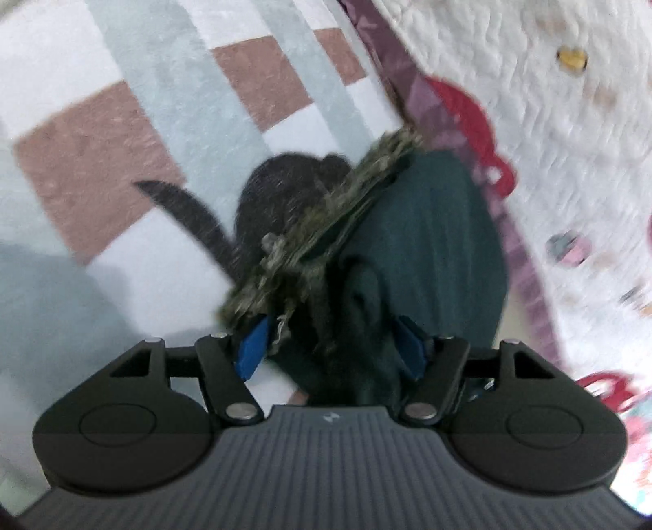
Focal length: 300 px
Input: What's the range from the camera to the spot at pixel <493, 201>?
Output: The spot at pixel <493, 201> lies at roughly 40.0cm from the camera.
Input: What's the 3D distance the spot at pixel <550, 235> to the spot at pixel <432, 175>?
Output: distance from the spot at pixel <550, 235> to the spot at pixel <432, 175> is roughly 30.0cm
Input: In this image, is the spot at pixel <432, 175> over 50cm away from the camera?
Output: Nope
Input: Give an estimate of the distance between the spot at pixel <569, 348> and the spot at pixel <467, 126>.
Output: The segment joining the spot at pixel <569, 348> and the spot at pixel <467, 126> has a length of 48.8cm.
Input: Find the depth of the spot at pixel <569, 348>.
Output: The spot at pixel <569, 348> lies at roughly 47.2cm from the camera.
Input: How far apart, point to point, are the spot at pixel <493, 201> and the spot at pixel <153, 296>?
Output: The segment joining the spot at pixel <493, 201> and the spot at pixel <153, 296> has a length of 43.2cm.
